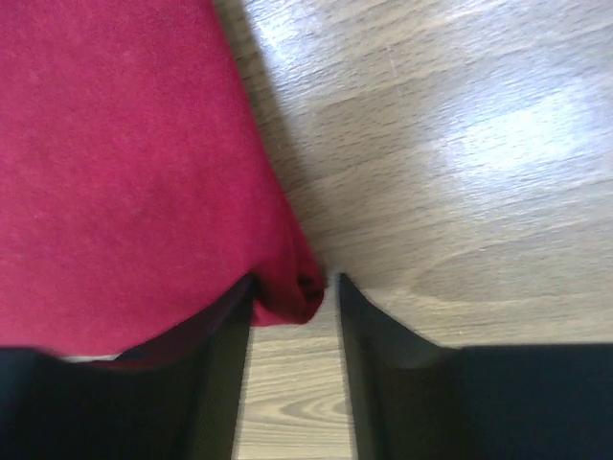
How much is the distance from the spot at column 480, row 329 to the spot at column 78, row 337?
[A] 67 mm [B] 293 mm [C] 109 mm [D] 179 mm
[D]
Estimate depth: the spot at column 580, row 80.
[A] 33 mm [B] 19 mm [C] 58 mm [D] 103 mm
[D]
closer to camera: the spot at column 78, row 337 or the spot at column 155, row 17?
[A] the spot at column 78, row 337 [B] the spot at column 155, row 17
[B]
What is the range offset of the spot at column 480, row 329 behind the spot at column 436, row 183?
[A] 27 mm [B] 13 mm [C] 3 mm [D] 6 mm
[A]
Find the depth of the spot at column 41, row 17.
[A] 111 mm [B] 51 mm [C] 241 mm [D] 522 mm
[A]
